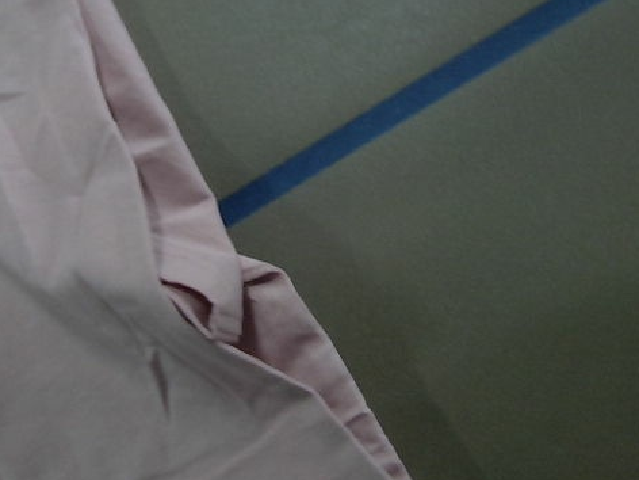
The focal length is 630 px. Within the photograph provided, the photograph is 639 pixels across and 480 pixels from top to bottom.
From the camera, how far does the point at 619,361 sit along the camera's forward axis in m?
0.184

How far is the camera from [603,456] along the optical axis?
7.13 inches

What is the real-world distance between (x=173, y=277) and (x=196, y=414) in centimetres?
4.5

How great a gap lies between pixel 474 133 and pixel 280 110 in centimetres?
6.5

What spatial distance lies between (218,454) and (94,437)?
0.142 feet

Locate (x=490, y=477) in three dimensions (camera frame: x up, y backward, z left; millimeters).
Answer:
(-69, -186, -49)

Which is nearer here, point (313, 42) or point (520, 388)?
point (520, 388)

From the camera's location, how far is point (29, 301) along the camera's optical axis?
0.220 metres

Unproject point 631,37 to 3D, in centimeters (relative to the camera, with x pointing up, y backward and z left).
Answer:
(6.4, -19.8, -9.8)

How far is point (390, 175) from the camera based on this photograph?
20.4 cm

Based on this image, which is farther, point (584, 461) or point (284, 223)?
point (284, 223)

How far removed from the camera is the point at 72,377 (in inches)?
8.33

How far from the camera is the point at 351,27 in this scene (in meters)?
0.215

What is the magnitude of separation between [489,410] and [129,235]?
0.124m

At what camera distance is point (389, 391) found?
19.4 cm

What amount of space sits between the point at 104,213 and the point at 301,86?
8.0cm

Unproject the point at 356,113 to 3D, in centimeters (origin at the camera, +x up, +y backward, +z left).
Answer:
(4.3, -21.0, -1.3)

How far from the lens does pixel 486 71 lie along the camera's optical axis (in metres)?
0.204

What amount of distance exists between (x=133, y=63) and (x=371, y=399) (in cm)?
14.5

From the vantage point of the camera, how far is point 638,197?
0.190m
